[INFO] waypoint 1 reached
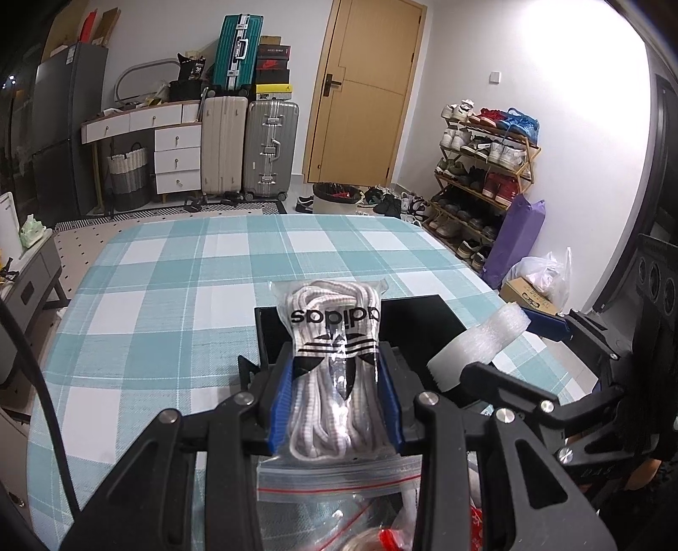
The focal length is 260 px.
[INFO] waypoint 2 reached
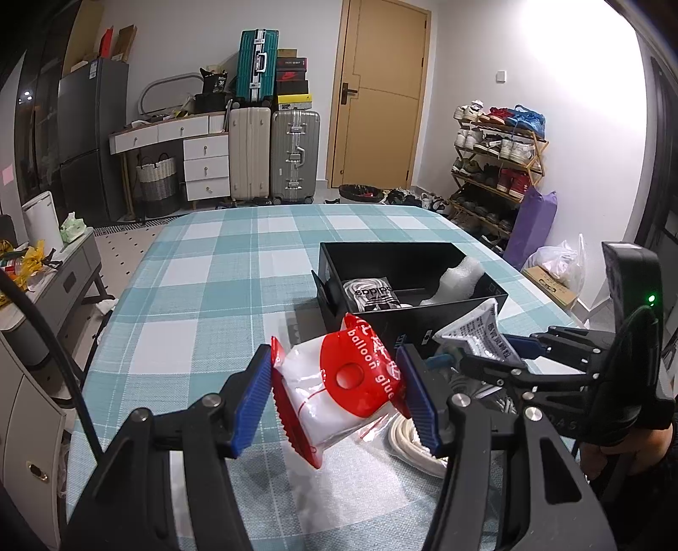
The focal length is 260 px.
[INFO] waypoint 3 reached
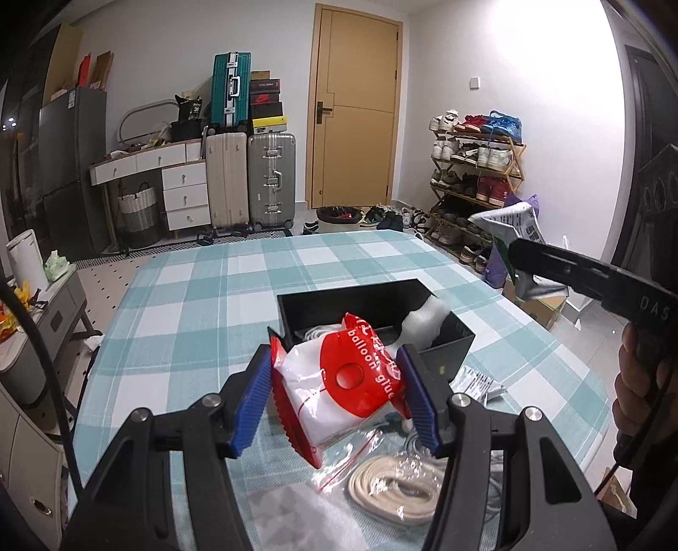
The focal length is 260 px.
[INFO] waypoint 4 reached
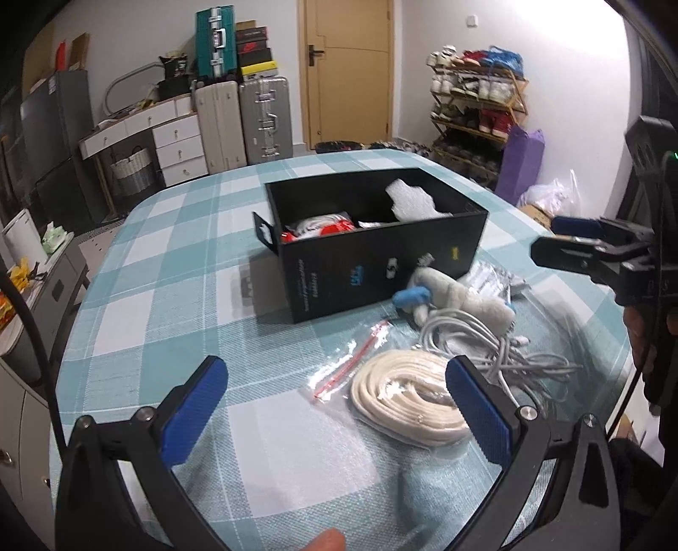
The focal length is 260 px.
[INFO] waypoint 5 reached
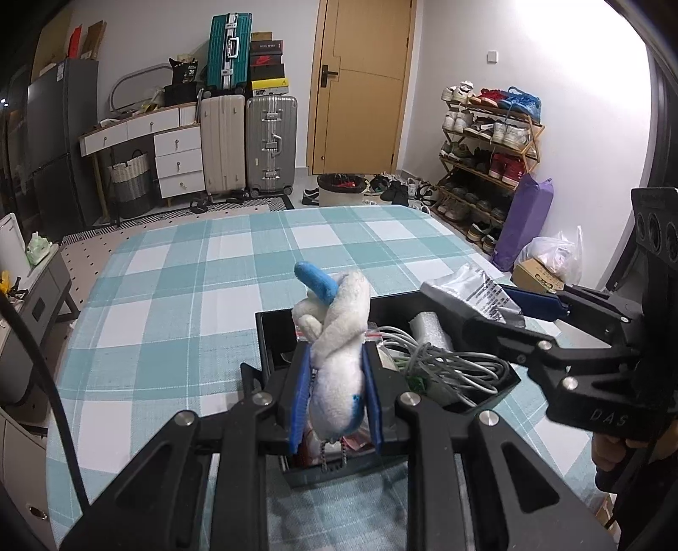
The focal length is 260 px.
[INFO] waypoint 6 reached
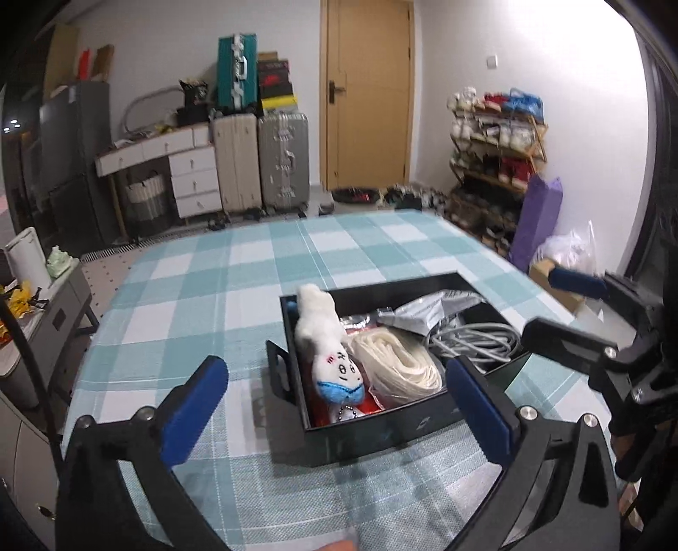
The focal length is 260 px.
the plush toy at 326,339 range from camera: 164 mm
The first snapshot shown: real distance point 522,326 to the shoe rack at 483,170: 1664 mm
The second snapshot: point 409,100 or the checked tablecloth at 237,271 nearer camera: The checked tablecloth at 237,271
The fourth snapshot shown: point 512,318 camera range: 159 mm
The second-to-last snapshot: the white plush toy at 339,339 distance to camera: 114 mm
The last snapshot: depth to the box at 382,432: 141 mm
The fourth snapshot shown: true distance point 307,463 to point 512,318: 169 mm
